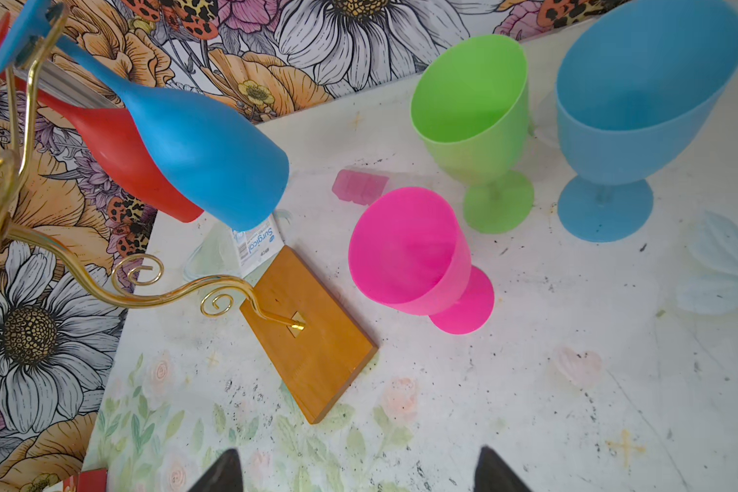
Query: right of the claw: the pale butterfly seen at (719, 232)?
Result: yes
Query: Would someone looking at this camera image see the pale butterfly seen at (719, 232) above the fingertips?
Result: yes
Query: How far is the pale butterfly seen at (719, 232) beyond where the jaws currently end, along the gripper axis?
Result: about 19.9 cm
